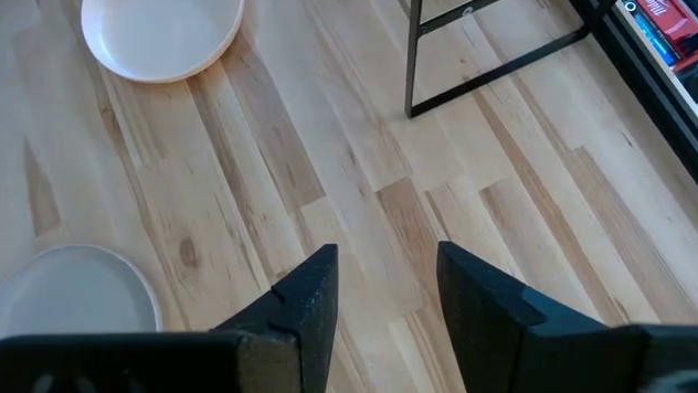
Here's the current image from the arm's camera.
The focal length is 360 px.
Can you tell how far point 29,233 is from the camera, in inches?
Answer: About 15.3 inches.
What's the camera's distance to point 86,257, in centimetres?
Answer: Roughly 37.6 centimetres.
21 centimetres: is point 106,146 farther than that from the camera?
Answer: yes
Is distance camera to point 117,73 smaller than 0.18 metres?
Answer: no
